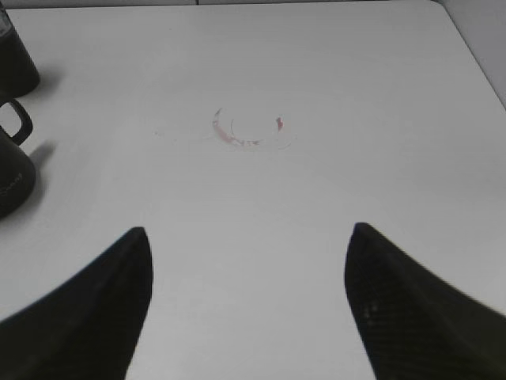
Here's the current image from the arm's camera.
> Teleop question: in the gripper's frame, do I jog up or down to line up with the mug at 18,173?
down
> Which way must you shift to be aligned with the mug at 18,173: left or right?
left
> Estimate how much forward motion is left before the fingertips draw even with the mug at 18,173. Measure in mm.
about 247 mm
